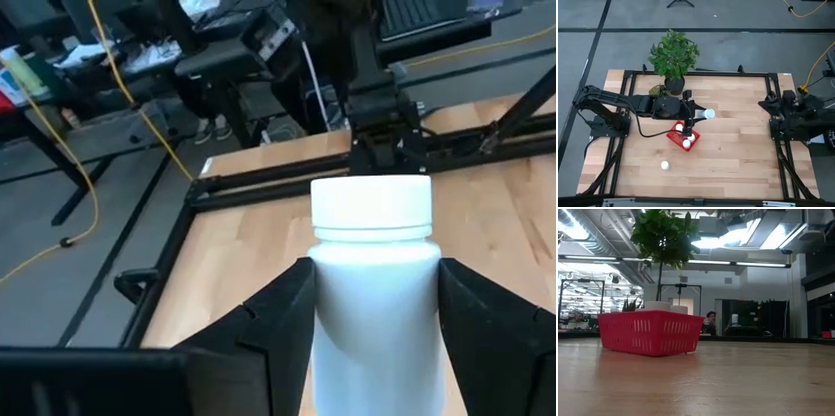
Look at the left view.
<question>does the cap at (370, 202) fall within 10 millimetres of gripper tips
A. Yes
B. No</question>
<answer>B</answer>
